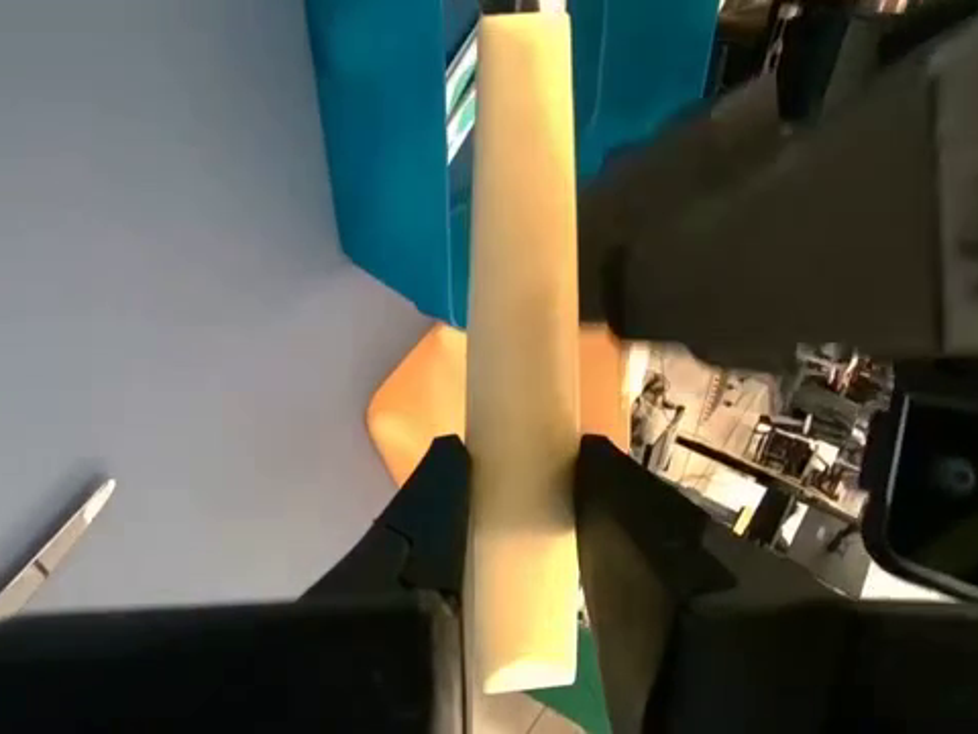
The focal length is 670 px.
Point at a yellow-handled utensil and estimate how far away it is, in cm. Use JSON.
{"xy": [522, 286], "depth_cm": 9.4}
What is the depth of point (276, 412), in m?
0.30
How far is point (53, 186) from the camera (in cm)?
19.1
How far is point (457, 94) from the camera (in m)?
0.31
